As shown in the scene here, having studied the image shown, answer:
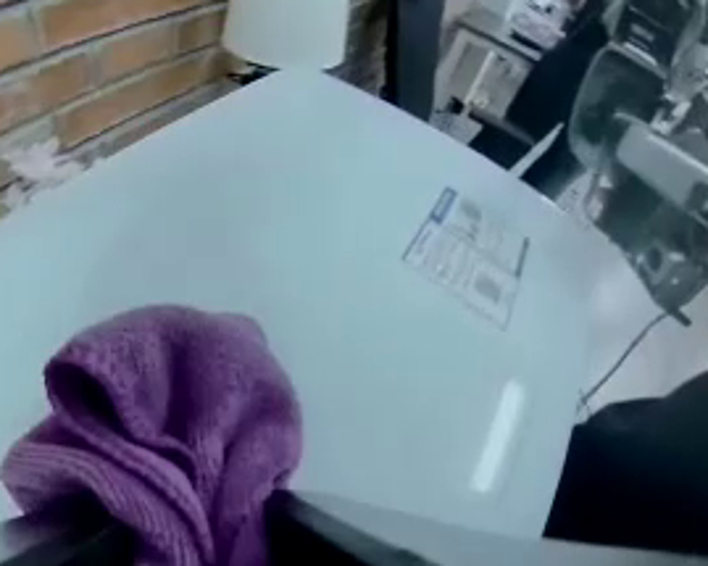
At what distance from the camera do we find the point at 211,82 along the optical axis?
537 mm

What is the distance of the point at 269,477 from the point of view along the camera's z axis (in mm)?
91

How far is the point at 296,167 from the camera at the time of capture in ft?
0.807

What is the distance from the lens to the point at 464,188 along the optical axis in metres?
0.294

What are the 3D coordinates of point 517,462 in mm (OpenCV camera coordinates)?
(78, 78, 180)

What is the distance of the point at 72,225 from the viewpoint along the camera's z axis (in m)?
0.162

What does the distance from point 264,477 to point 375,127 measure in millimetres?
276

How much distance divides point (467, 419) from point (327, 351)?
0.230 feet

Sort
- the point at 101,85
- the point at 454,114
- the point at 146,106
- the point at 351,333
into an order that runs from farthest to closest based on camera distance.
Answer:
the point at 454,114 > the point at 146,106 > the point at 101,85 > the point at 351,333

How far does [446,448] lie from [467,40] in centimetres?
233.9

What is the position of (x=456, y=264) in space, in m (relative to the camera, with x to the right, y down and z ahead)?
(0.058, -0.010, 0.239)

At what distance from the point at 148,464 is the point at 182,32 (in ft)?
1.744

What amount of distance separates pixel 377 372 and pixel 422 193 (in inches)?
5.41

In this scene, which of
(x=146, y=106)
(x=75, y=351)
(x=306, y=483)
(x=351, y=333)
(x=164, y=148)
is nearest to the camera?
(x=75, y=351)

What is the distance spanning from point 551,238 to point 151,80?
45.8 cm

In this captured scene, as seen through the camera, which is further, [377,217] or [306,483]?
[377,217]

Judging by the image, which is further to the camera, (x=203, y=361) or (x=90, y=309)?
(x=90, y=309)

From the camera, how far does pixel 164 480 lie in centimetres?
7.1

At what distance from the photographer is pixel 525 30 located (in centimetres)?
241.1

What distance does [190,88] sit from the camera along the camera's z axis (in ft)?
1.645

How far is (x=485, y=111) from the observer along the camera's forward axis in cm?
143.2

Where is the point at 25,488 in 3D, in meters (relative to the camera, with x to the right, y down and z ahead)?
(-0.069, 0.048, 0.061)

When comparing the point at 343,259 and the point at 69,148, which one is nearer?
the point at 343,259
